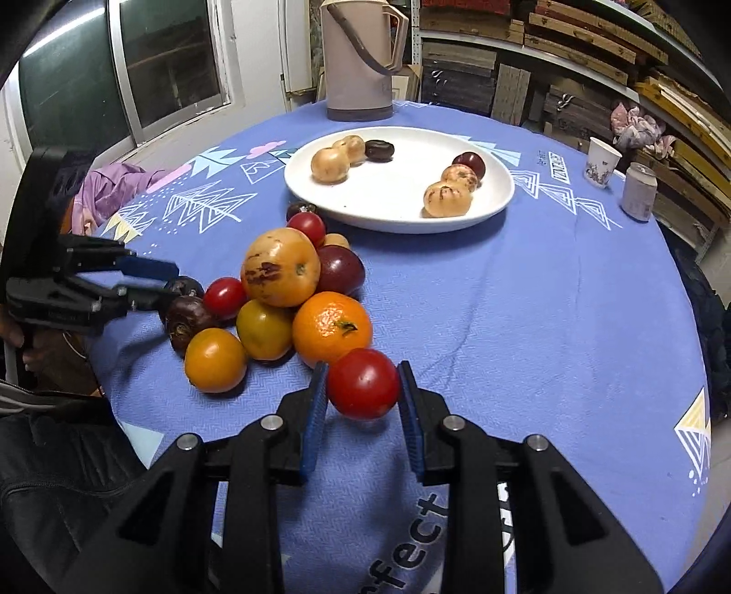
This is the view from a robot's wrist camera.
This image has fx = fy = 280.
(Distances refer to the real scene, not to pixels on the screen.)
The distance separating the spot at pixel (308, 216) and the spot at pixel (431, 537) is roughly 213 millimeters.
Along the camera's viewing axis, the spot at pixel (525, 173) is 348 millimeters out.
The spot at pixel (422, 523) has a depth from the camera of 102 millimeters.
